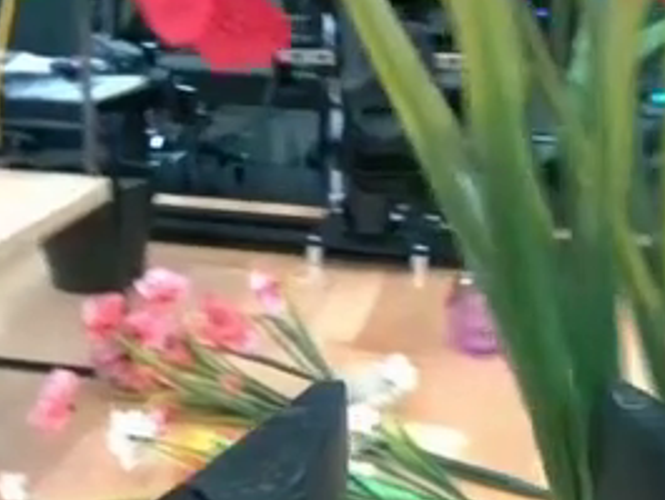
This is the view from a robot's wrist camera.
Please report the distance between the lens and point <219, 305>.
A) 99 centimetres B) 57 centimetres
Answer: B
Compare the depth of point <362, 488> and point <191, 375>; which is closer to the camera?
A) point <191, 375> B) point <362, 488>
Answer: B
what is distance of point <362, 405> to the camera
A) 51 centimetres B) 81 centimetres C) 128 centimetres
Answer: A
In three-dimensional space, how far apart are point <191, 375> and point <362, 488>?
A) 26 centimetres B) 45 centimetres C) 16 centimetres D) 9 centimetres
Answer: C
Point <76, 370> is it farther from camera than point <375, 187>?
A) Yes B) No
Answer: B
